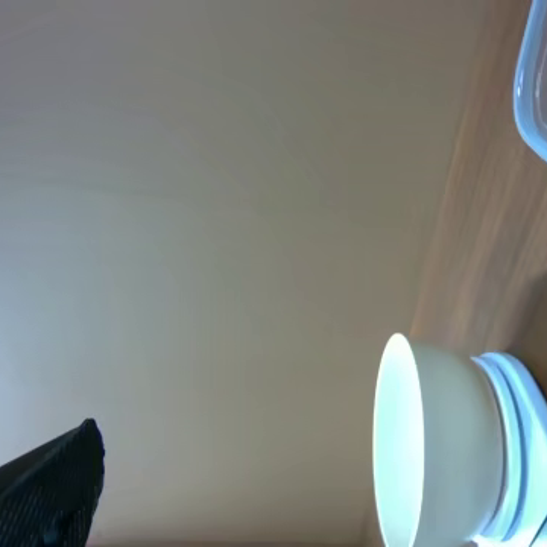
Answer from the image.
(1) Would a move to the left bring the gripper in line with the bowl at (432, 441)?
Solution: Nope.
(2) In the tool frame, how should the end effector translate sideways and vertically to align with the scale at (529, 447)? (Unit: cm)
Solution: 12.5 centimeters to the right, then 17.3 centimeters down.
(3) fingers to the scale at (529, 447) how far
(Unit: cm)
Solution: 28.0 centimeters.
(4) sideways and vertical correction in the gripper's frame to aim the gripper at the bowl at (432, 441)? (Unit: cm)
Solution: 5.5 centimeters to the right, then 15.1 centimeters down.
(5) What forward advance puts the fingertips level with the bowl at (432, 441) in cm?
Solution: 16.3 centimeters.
